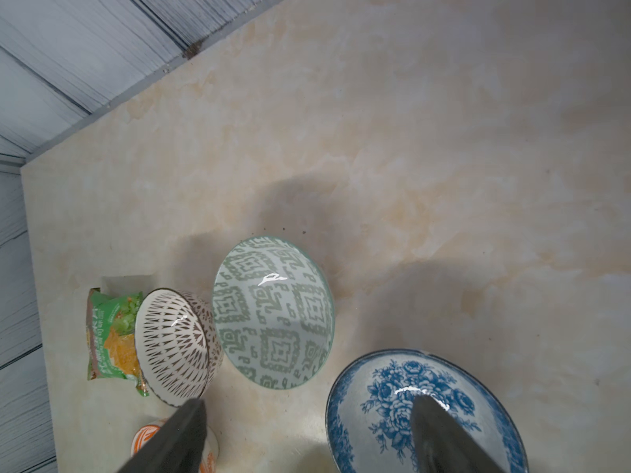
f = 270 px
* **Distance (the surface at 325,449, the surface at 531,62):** 338 mm
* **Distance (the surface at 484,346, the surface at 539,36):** 200 mm
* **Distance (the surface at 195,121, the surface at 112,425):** 499 mm
